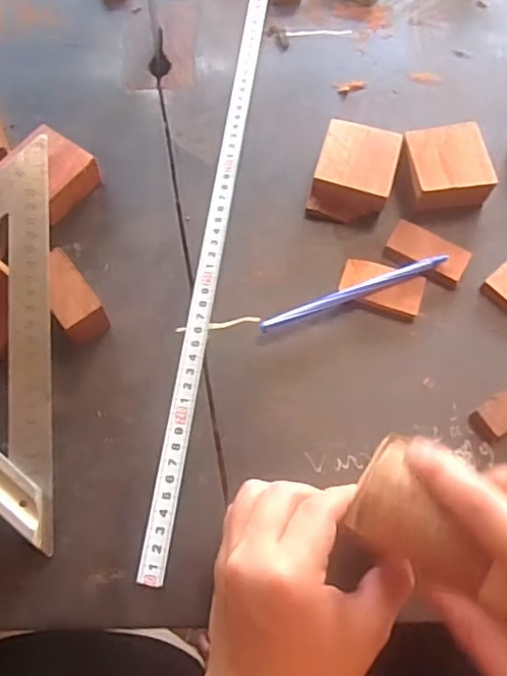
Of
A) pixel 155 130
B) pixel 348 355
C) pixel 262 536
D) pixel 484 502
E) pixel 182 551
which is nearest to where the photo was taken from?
pixel 484 502

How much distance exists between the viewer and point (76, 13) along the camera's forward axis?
0.529 m

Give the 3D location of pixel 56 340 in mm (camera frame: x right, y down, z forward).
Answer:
(-131, 2, 398)

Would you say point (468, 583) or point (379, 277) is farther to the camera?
point (379, 277)

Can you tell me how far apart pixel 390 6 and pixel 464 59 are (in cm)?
8.5

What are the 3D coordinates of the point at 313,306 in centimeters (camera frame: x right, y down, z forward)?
(4.0, -2.2, 41.6)

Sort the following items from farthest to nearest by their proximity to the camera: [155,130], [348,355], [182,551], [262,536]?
[155,130]
[348,355]
[182,551]
[262,536]

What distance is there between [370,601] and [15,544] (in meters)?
0.200

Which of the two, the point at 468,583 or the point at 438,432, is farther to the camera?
the point at 438,432

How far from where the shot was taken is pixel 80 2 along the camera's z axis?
531mm

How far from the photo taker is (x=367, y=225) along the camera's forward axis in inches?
18.02

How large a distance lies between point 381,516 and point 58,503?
0.194 m

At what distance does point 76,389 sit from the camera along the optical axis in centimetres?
39.6

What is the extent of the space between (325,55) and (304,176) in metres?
0.129

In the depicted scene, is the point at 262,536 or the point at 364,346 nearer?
the point at 262,536

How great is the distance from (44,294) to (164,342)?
0.085 m

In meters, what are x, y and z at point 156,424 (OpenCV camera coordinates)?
(-0.063, 0.054, 0.391)

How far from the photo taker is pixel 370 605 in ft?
1.050

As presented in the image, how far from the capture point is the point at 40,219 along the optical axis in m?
0.390

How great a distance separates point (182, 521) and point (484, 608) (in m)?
0.169

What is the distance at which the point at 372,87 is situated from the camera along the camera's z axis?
50.2 cm

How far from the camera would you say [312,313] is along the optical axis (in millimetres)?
415

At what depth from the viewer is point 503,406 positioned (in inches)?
15.54
